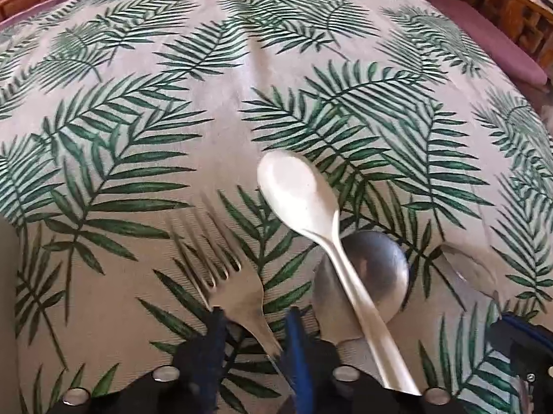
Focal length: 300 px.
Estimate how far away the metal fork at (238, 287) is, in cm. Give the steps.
Physical size: about 2.7 cm
Edges: (207, 307), (258, 275)
Apparent size = sqrt((258 - 207)^2 + (307 - 275)^2) = 60 px
Depth = focal length * physical size / apparent size = 300 * 2.7 / 60 = 13.5 cm
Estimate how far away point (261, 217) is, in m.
0.152
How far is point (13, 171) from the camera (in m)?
0.159
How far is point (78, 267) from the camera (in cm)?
13.7
